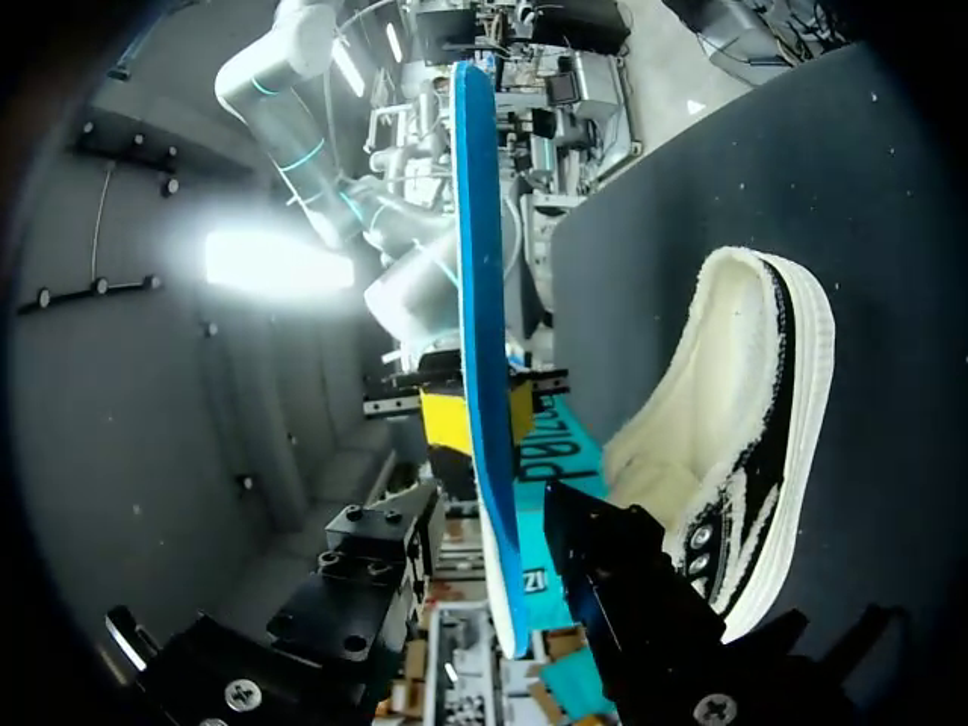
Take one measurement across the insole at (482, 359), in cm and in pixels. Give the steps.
Physical span ≈ 1.1 cm
Edge pixels: (461, 361), (508, 358)
Span in the image = √((508 − 461)² + (361 − 358)²) = 47 px
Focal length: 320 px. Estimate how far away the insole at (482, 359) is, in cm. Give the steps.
Depth = focal length × physical span / span in the image = 320 × 1.1 / 47 = 7.5 cm
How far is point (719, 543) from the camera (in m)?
0.090
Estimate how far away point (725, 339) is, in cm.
12.4
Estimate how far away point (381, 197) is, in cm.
47.6
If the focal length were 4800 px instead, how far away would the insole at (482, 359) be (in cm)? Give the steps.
Depth = focal length × physical span / span in the image = 4800 × 1.1 / 47 = 112.3 cm
